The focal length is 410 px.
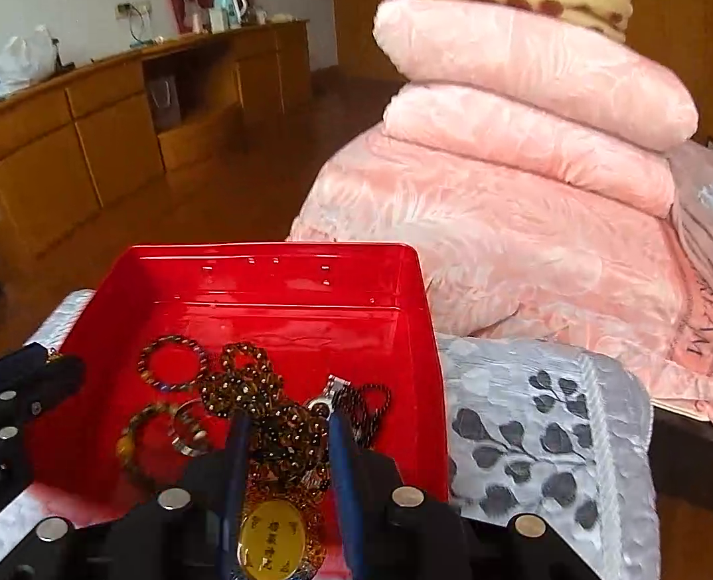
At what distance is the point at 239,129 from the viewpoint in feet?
6.663

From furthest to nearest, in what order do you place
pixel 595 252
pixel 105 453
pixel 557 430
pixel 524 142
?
pixel 524 142
pixel 595 252
pixel 557 430
pixel 105 453

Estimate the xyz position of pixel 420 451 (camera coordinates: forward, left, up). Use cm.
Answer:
(24.0, -4.3, -9.9)

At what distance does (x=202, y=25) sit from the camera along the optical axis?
1.713m

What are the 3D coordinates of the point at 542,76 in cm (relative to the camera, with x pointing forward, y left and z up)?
(59.5, -34.1, 37.2)

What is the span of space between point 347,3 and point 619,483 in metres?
4.127

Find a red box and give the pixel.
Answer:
(412, 342)

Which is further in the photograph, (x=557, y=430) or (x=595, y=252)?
(x=595, y=252)

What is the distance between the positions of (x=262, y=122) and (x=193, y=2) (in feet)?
3.105

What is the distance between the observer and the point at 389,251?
0.319 m

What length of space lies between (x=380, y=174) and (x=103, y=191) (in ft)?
4.170

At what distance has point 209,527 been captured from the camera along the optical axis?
64mm

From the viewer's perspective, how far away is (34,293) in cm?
108.6

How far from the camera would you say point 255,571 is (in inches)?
3.33

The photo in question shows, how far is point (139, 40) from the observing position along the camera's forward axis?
1.685 meters

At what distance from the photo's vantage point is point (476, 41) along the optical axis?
613 millimetres

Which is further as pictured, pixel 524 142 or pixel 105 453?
pixel 524 142

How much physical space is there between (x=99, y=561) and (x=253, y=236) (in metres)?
1.363
